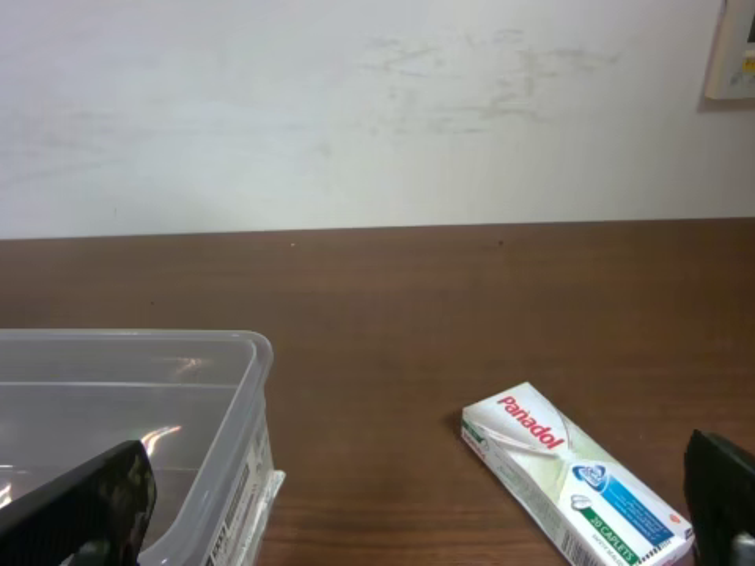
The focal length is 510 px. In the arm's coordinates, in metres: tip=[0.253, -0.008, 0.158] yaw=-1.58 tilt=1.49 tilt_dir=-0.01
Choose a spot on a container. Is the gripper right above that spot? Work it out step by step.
Container: pixel (22, 400)
Going straight down, the gripper lands: below the image
Offset right in the image ≈ -0.222 m
Offset up in the image ≈ 0.154 m
Image right, in the arm's axes = (cos(yaw), sin(yaw)) = (cos(-1.58), sin(-1.58)) = (-0.009, -1.000)
Image up, in the arm's axes = (-sin(yaw), cos(yaw)) = (1.000, -0.009)
Move = offset right · image right + offset up · image up = -0.222 · (-0.009, -1.000) + 0.154 · (1.000, -0.009) = (0.156, 0.221) m
New position = tip + move = (0.253, -0.008) + (0.156, 0.221) = (0.409, 0.213) m
Distance to move = √(0.156² + 0.221²) = 0.271 m
Lined up (within 0.02 m)? 0.271 ≥ 0.02, so no
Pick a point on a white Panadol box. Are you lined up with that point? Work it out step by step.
White Panadol box: pixel (603, 518)
Going straight down, the gripper lands: below the image
Offset right in the image ≈ 0.091 m
Offset up in the image ≈ 0.089 m
Image right, in the arm's axes = (cos(yaw), sin(yaw)) = (cos(-1.58), sin(-1.58)) = (-0.009, -1.000)
Image up, in the arm's axes = (-sin(yaw), cos(yaw)) = (1.000, -0.009)
Move = offset right · image right + offset up · image up = 0.091 · (-0.009, -1.000) + 0.089 · (1.000, -0.009) = (0.088, -0.092) m
New position = tip + move = (0.253, -0.008) + (0.088, -0.092) = (0.341, -0.100) m
Distance to move = √(0.088² + (-0.092)²) = 0.127 m
Lined up (within 0.02 m)? 0.127 ≥ 0.02, so no
